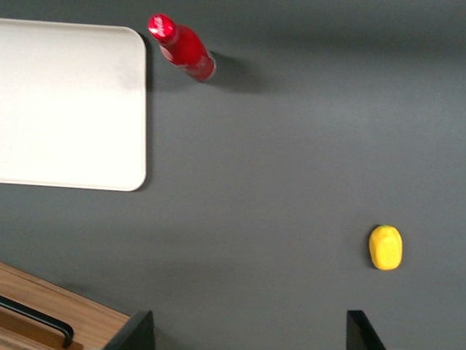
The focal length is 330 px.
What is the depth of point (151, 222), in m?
0.58
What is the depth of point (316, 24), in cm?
52.3
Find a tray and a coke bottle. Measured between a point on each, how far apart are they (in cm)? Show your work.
Tray: at (64, 105), depth ≈ 55.1 cm
Coke bottle: at (181, 47), depth ≈ 39.8 cm
Offset in the image plane ≈ 24.1 cm
Depth offset = 55.1 − 39.8 = 15.3 cm
Straight-line distance = √(offset in the image plane² + depth offset²) = √(24.1² + 15.3²) = 28.5 cm
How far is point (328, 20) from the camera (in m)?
0.52
